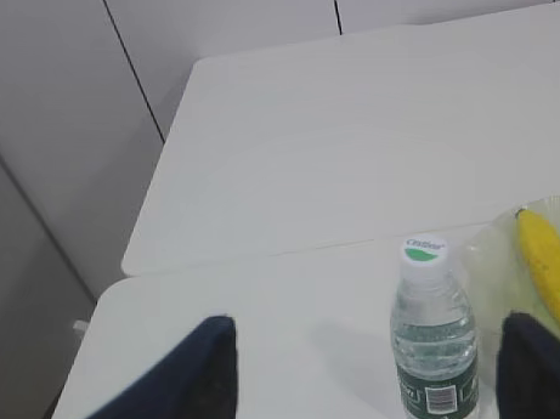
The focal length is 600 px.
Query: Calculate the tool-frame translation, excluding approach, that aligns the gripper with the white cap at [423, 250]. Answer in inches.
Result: right: 1.5 inches, then down: 3.3 inches
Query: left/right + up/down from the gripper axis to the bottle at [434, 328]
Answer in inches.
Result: right: 1.9 inches, then down: 5.6 inches
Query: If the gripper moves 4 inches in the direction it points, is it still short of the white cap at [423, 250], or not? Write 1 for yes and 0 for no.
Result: 1
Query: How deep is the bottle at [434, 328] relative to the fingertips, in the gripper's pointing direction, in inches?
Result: ~8.9 inches
